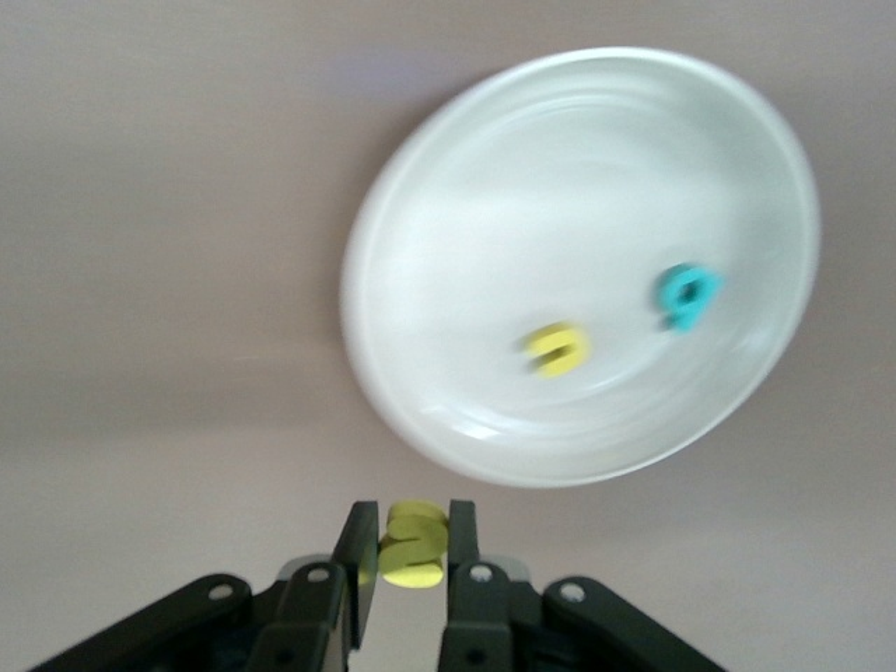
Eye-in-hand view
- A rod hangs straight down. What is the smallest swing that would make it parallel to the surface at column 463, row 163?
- 61°
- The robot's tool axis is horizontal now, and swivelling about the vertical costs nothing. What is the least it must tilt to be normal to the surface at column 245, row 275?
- 90°
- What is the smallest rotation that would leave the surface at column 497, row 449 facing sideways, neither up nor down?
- 60°
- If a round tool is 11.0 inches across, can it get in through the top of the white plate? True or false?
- false
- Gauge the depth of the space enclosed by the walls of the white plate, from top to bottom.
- 0.8 inches
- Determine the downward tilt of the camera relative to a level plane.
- 63°
